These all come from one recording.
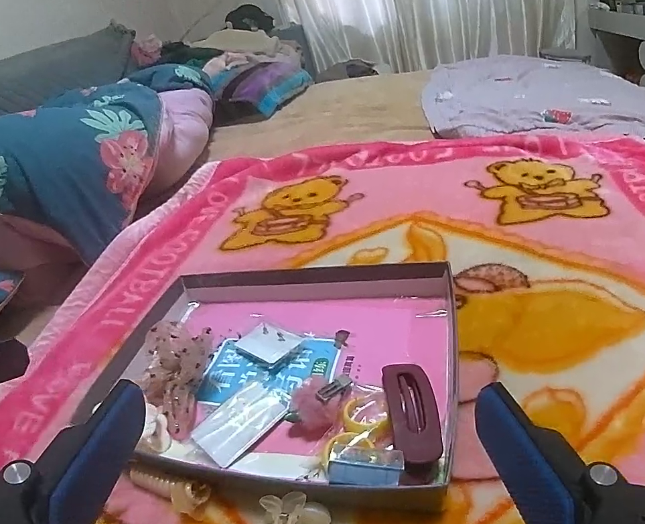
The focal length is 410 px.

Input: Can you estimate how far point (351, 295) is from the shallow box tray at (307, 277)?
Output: ~0.049m
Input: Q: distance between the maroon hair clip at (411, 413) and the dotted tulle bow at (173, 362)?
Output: ~0.214m
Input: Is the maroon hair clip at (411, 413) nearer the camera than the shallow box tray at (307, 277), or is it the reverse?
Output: the maroon hair clip
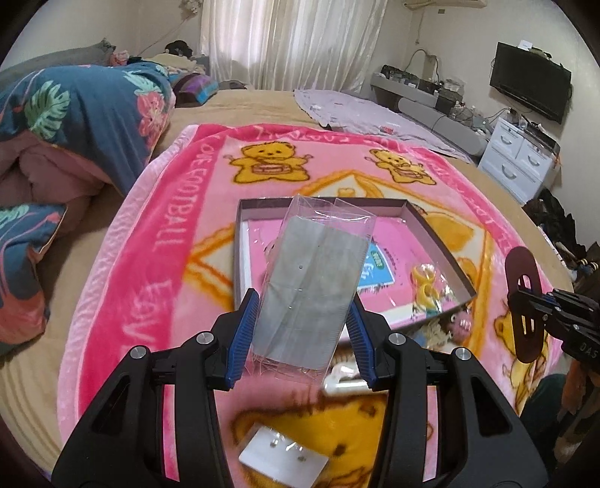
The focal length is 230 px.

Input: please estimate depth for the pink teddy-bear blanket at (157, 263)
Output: ~0.277m
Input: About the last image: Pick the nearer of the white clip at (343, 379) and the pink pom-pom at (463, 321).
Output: the white clip
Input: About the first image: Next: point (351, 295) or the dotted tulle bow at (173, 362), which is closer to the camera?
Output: the dotted tulle bow at (173, 362)
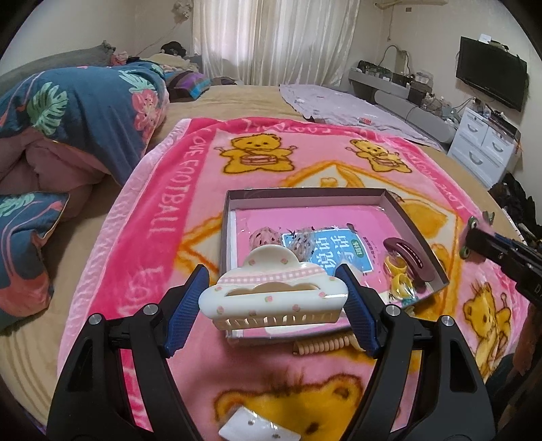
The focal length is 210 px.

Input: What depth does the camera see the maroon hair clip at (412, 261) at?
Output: ~0.253m
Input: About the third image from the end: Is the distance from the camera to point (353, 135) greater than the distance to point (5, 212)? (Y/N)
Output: Y
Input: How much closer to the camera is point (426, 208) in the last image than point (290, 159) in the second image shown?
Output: 0.138m
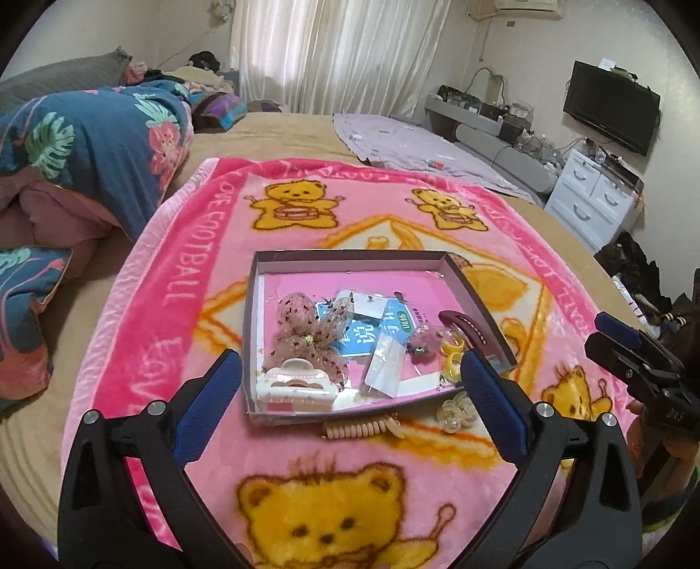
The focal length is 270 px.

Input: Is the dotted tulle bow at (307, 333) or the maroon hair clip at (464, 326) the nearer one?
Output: the dotted tulle bow
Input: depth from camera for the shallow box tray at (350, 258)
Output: ~0.397m
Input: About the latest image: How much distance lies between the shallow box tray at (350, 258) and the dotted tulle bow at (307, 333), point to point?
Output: ~0.152m
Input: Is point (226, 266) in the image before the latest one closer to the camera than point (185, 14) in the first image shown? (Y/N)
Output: Y
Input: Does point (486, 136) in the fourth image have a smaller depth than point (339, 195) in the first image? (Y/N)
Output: N
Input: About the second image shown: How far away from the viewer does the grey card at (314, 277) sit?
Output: ~0.098m
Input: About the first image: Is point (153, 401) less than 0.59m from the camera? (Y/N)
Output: Y
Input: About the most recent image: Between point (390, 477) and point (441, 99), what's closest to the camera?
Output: point (390, 477)
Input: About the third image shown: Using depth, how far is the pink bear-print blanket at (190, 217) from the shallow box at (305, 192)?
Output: ~0.199m
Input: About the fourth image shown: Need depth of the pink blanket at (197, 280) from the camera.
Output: ~0.347m
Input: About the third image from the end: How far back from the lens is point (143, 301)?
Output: ~0.231m
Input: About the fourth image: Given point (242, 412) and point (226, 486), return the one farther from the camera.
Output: point (242, 412)
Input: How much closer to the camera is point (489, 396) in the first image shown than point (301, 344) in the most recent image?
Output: 0.165m
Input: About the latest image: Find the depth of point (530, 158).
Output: ~1.501m
